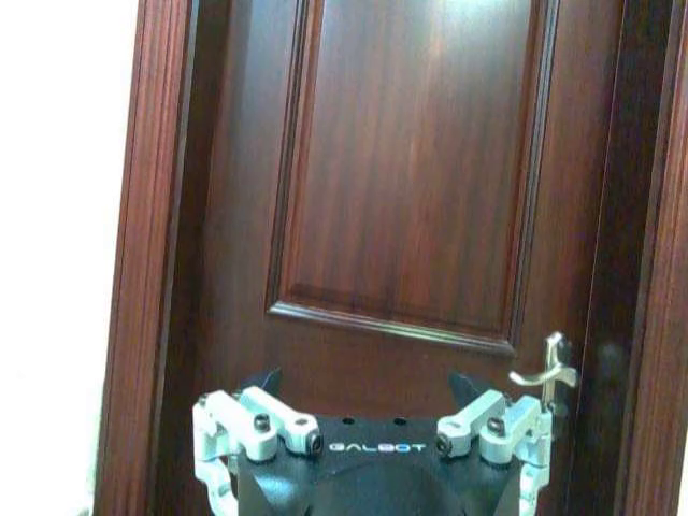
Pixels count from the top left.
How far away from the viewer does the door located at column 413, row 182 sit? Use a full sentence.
The depth of the door located at column 413, row 182 is 0.600 m.

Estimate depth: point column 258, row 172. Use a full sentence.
From the viewpoint of this photo, point column 258, row 172 is 0.587 m away.

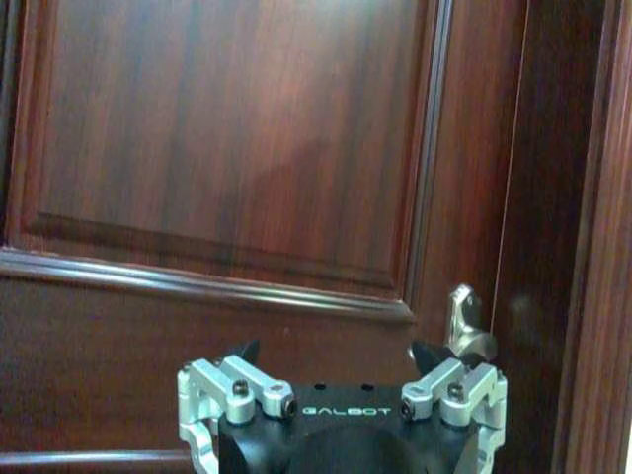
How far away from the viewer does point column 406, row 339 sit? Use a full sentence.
The depth of point column 406, row 339 is 0.393 m.

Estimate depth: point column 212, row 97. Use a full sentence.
From the viewpoint of this photo, point column 212, row 97 is 0.325 m away.

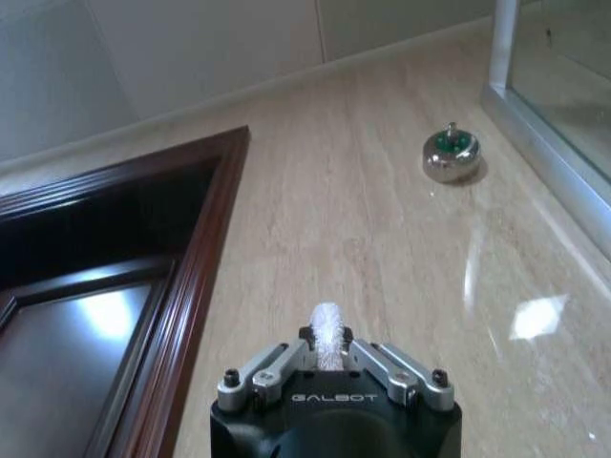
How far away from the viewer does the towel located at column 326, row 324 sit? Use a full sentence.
The depth of the towel located at column 326, row 324 is 0.199 m.

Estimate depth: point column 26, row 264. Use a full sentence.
From the viewpoint of this photo, point column 26, row 264 is 0.837 m away.

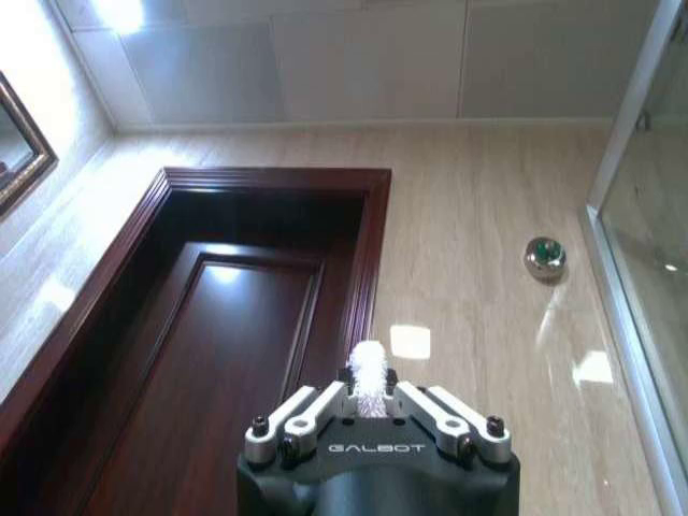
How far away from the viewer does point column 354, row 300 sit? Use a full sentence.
The depth of point column 354, row 300 is 0.850 m.

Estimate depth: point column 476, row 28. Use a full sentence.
From the viewpoint of this photo, point column 476, row 28 is 1.028 m away.

